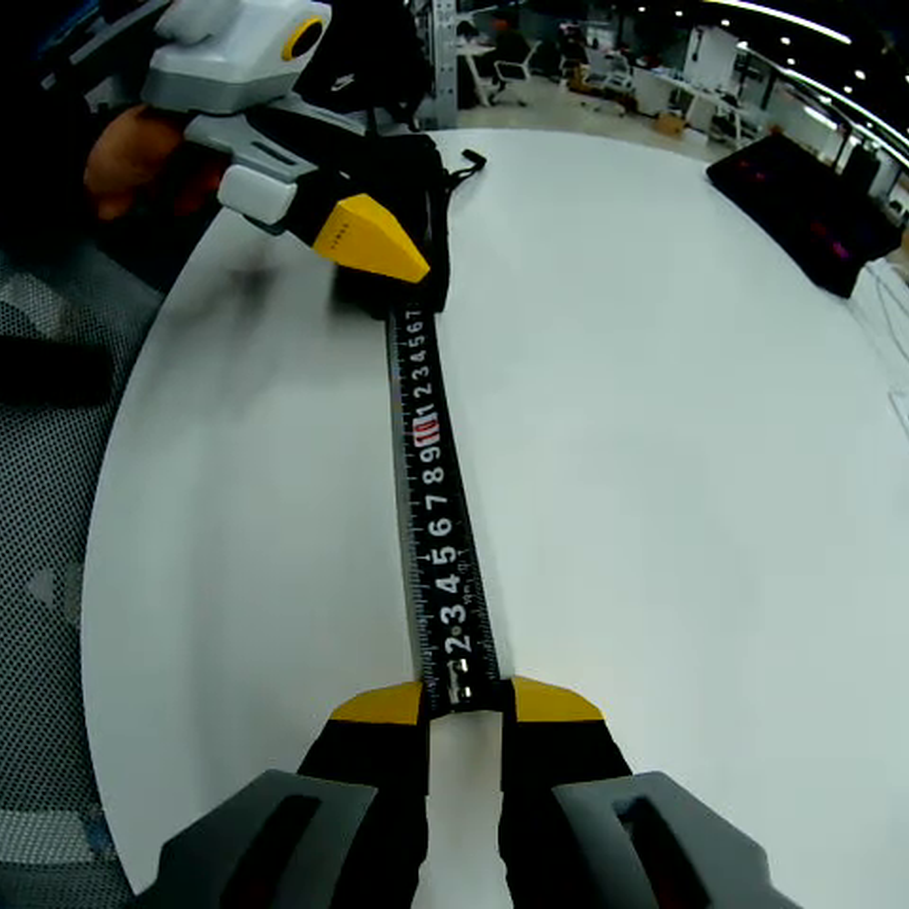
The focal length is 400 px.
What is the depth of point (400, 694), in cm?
9.4
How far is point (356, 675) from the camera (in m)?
0.128
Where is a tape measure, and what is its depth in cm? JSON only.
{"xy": [447, 605], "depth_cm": 11.6}
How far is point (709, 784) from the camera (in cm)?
10.3
